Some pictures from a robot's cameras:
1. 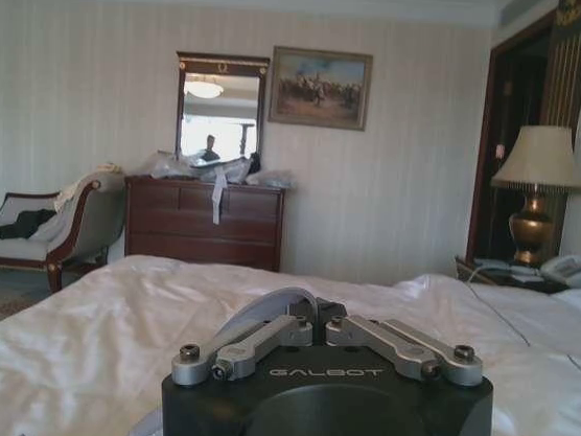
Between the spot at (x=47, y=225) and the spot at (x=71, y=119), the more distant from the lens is the spot at (x=71, y=119).
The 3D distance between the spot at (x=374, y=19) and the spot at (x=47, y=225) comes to 3.0 m.
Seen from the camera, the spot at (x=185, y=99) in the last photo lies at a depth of 3.4 m.
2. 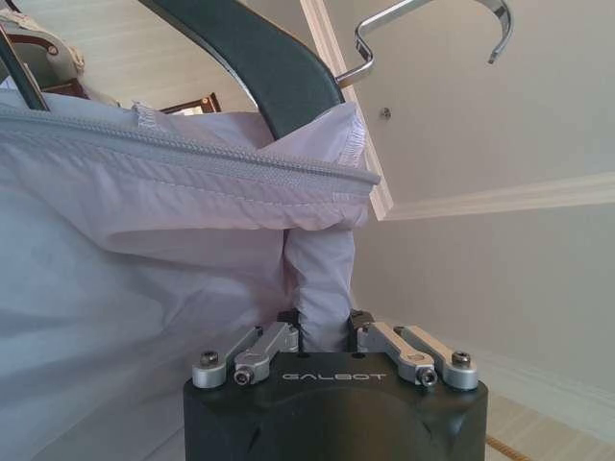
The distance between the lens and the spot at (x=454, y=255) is 2.4 m.
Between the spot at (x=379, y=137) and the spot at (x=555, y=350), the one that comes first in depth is the spot at (x=555, y=350).
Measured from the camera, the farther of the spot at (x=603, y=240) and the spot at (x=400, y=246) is the spot at (x=400, y=246).
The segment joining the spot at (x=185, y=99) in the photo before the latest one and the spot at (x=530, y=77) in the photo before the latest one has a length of 2.7 m.
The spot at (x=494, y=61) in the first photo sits 3.2 m from the camera.
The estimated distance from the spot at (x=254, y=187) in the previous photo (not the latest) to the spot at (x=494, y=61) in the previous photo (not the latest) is 2.2 m.
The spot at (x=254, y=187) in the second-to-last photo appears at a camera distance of 3.0 m.
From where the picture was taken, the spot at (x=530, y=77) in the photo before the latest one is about 3.2 m away.
